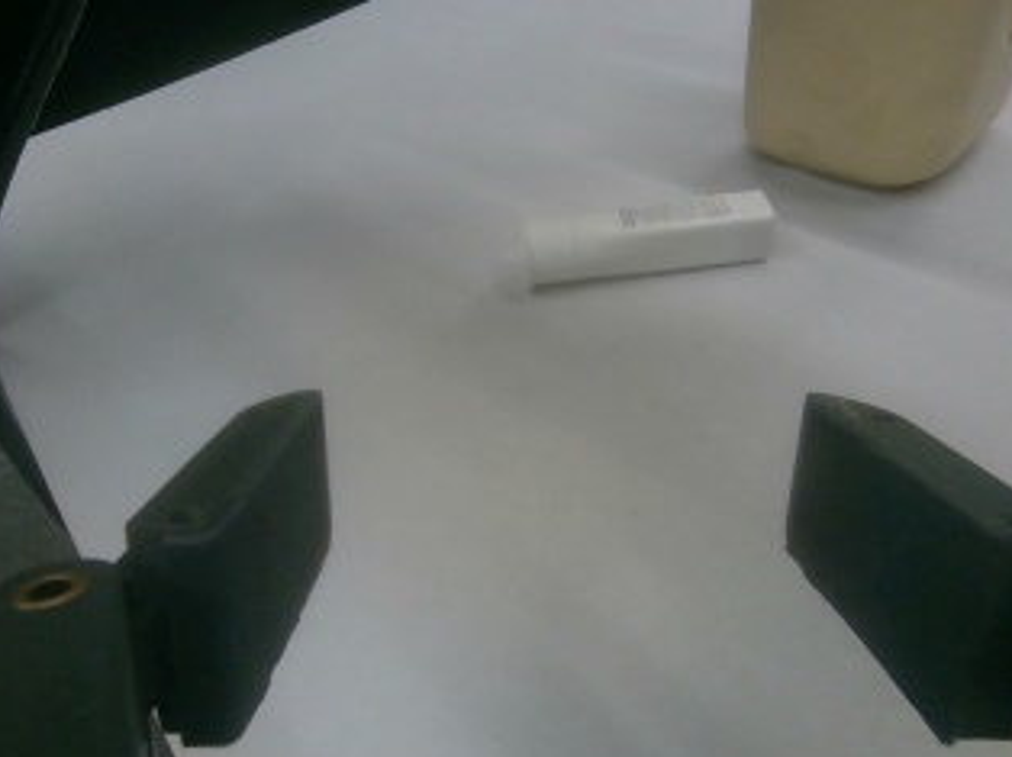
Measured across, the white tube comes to 2.3 cm.
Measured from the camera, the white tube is 24.5 cm away.
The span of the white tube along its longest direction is 8.8 cm.
